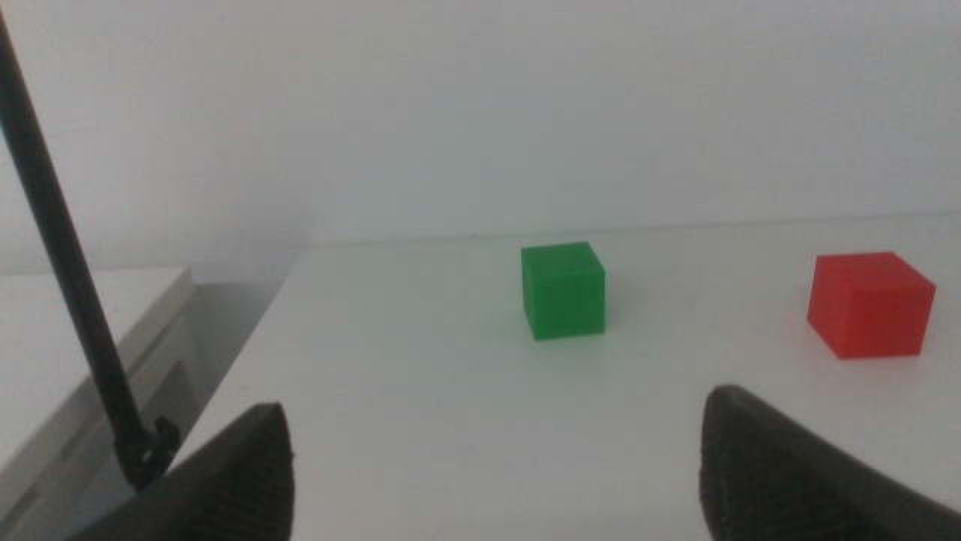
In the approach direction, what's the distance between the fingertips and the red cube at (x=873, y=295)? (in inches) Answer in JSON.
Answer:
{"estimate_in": 10.7}
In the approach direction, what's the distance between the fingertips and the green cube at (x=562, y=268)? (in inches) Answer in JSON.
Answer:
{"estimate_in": 13.2}
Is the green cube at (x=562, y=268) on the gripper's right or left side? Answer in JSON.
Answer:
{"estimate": "right"}
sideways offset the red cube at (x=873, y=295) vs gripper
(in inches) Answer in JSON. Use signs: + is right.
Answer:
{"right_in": 9.1}
